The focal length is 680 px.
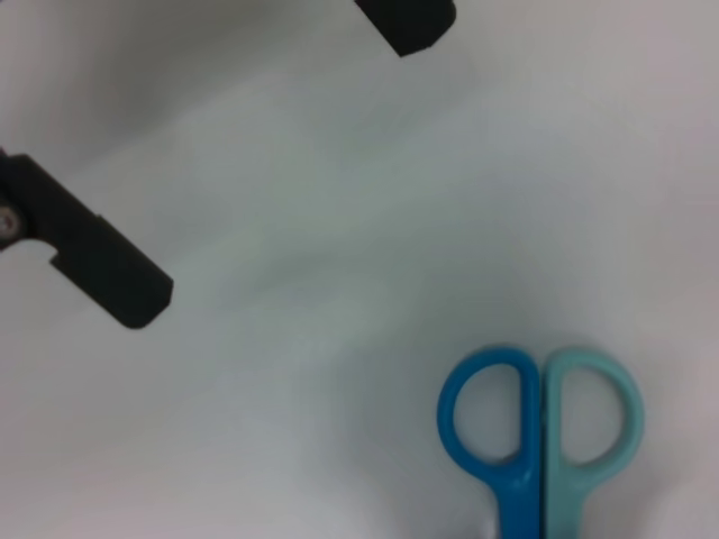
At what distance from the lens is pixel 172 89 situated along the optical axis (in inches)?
8.12

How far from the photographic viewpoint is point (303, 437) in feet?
0.666

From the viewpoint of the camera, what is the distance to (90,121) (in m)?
0.207

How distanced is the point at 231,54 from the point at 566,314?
126mm

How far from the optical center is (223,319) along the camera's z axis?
204 mm

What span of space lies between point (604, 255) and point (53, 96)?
171 mm

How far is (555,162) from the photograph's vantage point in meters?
0.201

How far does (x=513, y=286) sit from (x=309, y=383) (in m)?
0.067

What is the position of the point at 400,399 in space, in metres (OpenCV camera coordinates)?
(0.010, 0.038, 0.202)

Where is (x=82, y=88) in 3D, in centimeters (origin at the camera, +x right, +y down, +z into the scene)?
(-8.6, -5.5, 20.7)

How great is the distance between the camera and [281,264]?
204 millimetres

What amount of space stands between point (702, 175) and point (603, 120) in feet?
0.107

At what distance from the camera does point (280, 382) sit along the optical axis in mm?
203

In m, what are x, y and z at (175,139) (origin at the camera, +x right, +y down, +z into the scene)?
(-0.058, -0.040, 0.206)

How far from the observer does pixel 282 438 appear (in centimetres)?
20.3

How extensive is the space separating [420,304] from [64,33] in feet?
0.441

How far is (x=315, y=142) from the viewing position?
204 millimetres
